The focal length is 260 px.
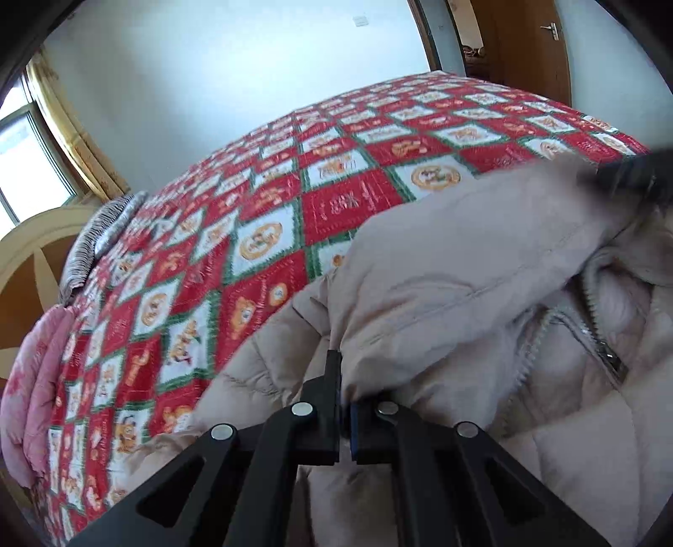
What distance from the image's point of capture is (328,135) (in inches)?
17.38

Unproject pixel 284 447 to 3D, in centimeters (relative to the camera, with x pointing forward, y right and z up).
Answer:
(5.6, -1.4, -4.0)

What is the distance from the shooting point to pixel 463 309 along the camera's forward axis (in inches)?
3.19

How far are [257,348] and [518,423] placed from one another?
145 millimetres

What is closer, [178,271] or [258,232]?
[258,232]

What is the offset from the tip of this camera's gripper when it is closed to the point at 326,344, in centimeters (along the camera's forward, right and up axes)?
(0.2, -0.6, 0.6)

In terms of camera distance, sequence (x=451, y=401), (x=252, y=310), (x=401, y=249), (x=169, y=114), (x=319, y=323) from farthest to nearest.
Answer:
(x=169, y=114) > (x=252, y=310) > (x=319, y=323) > (x=401, y=249) > (x=451, y=401)

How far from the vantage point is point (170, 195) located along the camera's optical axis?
70.5 centimetres

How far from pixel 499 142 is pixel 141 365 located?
0.517 meters

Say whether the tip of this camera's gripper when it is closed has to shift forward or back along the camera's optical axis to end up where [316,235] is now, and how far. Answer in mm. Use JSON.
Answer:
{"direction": "forward", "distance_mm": 101}

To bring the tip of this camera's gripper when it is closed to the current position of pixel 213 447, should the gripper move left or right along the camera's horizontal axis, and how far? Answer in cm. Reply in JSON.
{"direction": "left", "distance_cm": 3.3}

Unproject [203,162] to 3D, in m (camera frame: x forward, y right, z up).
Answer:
(0.880, -0.569, 0.533)

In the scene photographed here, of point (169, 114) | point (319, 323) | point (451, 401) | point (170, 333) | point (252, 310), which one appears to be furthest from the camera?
point (169, 114)

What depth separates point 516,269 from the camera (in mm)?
82

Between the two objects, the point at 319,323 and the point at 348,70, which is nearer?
the point at 319,323

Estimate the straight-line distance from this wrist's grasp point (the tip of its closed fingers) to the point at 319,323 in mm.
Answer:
23

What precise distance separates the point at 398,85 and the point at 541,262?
0.917 metres

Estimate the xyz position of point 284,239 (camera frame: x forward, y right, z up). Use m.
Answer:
(0.248, -0.054, 0.049)

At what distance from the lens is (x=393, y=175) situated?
0.255m

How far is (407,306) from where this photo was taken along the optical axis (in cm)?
8.5

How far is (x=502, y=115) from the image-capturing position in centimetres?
30.9

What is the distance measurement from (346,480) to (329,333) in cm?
7.7

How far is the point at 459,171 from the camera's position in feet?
0.753

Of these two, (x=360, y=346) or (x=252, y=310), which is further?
(x=252, y=310)

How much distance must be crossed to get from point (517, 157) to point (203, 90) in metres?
2.019

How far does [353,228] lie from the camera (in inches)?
8.68

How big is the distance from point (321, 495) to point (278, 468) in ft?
0.174
